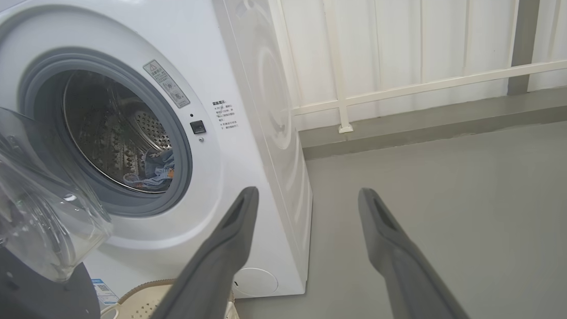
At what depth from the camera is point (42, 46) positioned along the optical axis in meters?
0.428

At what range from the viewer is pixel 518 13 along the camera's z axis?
1043mm

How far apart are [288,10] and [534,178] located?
1.222 meters

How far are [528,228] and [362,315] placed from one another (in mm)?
519

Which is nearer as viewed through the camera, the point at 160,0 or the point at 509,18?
the point at 160,0

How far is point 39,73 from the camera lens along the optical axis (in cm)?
45.1

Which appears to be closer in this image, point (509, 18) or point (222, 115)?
point (222, 115)

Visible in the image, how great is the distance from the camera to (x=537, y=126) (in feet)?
3.489

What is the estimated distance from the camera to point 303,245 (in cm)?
66.4

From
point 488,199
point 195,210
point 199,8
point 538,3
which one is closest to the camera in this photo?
point 199,8

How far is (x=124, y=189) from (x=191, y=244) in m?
0.229

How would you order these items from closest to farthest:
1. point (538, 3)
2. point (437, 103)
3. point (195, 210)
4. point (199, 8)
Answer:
point (199, 8), point (195, 210), point (538, 3), point (437, 103)

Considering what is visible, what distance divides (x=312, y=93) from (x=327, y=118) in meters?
0.165

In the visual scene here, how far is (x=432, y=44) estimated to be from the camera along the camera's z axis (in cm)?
119.4

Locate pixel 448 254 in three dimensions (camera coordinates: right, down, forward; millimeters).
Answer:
(432, 248, 617)

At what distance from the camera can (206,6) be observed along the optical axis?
35.7cm

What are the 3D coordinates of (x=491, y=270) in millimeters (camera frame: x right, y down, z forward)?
(494, 264, 542)

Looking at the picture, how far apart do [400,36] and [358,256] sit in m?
1.068

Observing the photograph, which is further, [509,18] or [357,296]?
[509,18]

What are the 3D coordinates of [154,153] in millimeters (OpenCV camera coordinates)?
(-326, -15, 659)

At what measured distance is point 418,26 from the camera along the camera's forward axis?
1172mm

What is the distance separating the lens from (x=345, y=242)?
0.751 m

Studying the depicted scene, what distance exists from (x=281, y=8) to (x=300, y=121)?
22.16 inches
